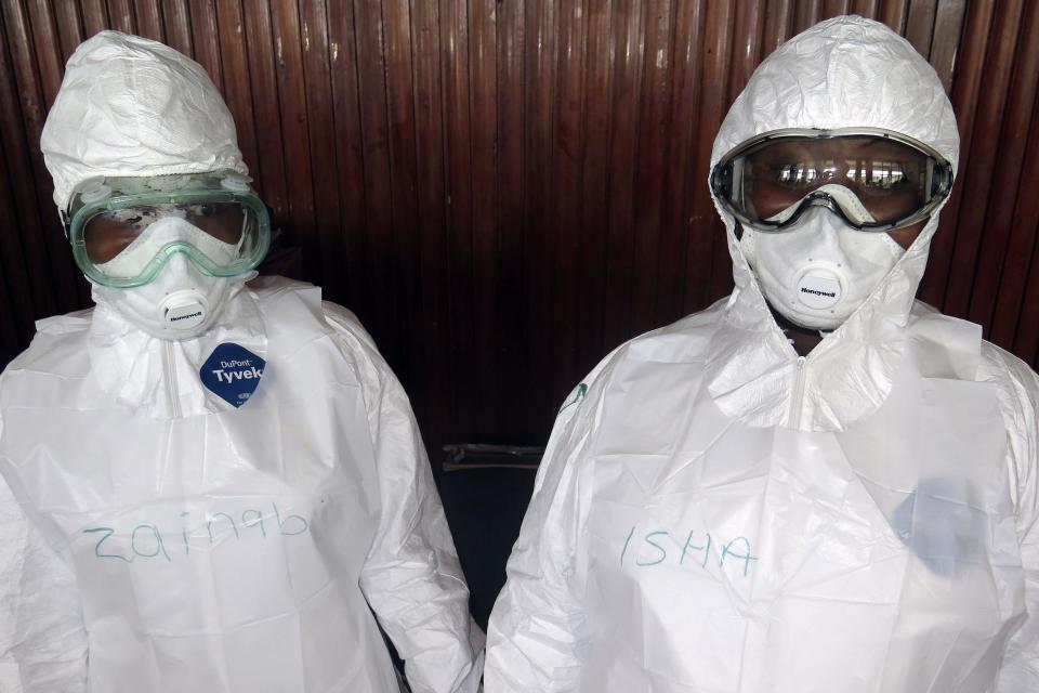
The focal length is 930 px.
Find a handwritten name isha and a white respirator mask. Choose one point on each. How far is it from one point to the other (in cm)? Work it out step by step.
Handwritten name isha: pixel (685, 550), depth ~ 67.4 cm
White respirator mask: pixel (171, 286), depth ~ 72.9 cm
Offset across the image ~ 44.1 cm
Depth offset = 72.9 - 67.4 = 5.5 cm
Total distance = sqrt(offset across the image**2 + depth offset**2) = sqrt(44.1**2 + 5.5**2) = 44.4 cm
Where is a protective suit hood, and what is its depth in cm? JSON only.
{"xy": [827, 97], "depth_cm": 65.2}
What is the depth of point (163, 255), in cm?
72.6
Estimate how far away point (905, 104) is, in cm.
64.9
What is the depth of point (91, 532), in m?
0.73
